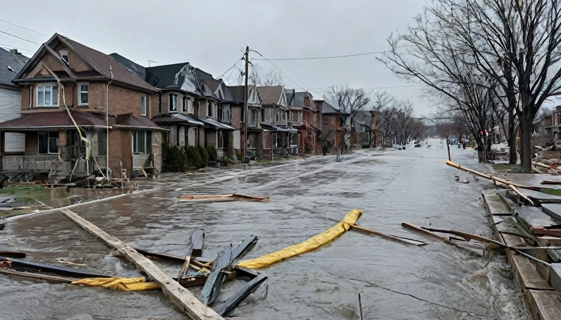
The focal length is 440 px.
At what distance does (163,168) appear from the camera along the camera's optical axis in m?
30.9

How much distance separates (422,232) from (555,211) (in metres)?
2.80

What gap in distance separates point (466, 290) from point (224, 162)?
32.1m

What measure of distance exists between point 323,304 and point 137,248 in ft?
14.5

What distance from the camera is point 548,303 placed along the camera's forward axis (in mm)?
5339

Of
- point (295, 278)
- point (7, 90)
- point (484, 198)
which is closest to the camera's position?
point (295, 278)

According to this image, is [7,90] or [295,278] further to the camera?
[7,90]

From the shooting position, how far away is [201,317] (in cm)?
525

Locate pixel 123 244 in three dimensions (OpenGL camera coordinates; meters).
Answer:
(-3.29, -1.77, -9.19)

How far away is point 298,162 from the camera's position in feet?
146

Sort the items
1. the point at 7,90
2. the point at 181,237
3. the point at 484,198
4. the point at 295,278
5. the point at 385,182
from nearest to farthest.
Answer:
the point at 295,278 < the point at 181,237 < the point at 484,198 < the point at 385,182 < the point at 7,90

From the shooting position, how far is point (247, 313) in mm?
5926

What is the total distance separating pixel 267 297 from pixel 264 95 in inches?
2141

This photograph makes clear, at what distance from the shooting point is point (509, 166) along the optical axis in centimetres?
3156

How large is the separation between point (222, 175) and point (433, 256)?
67.9ft

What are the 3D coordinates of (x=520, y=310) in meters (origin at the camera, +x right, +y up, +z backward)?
(3.29, -2.06, -6.06)

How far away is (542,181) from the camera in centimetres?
1832

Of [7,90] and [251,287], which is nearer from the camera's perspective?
[251,287]

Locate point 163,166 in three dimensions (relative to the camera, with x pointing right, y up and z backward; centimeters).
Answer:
(-821, -50, -3089)

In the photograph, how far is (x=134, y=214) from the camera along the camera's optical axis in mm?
13696

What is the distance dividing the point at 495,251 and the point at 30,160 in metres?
24.2

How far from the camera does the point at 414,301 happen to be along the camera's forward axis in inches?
253

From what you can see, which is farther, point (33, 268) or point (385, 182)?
point (385, 182)
